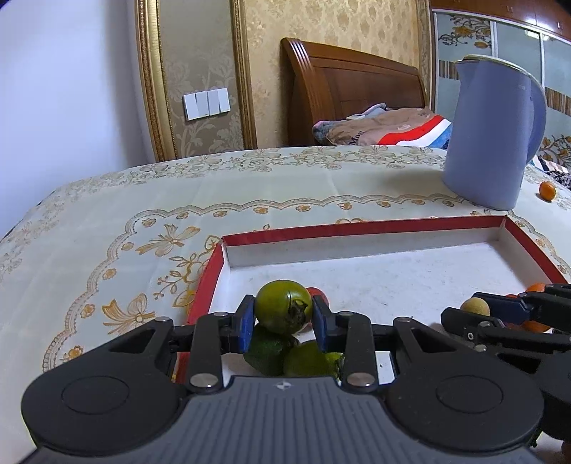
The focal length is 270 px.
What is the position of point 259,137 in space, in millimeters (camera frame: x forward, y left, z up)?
(1066, 100, 417)

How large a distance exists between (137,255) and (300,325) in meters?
0.22

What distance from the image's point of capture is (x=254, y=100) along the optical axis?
983mm

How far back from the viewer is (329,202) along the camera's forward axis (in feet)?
1.11

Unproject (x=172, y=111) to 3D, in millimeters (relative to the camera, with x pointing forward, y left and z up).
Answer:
(730, 350, 398)

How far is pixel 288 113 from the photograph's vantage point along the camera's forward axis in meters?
1.13

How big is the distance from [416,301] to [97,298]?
29.2cm

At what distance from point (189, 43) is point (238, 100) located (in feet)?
0.97

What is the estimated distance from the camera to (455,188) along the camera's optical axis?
0.36 m

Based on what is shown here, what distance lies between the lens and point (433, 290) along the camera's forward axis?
0.655 feet

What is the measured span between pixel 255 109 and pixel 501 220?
3.254ft

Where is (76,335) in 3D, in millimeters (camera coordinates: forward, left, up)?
(173, 184, -87)

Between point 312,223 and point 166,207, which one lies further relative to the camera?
point 166,207

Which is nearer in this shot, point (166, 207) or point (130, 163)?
point (166, 207)

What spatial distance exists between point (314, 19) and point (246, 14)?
439 millimetres

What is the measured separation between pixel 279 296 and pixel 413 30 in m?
2.86

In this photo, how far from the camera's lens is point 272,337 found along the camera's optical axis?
142 mm

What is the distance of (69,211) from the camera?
393mm

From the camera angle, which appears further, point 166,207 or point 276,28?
point 276,28

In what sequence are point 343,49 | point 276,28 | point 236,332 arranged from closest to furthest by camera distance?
1. point 236,332
2. point 276,28
3. point 343,49

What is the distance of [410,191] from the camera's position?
36.2 cm

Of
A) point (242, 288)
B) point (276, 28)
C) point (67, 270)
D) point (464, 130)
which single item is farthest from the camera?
point (276, 28)

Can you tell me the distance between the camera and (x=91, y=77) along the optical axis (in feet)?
1.81
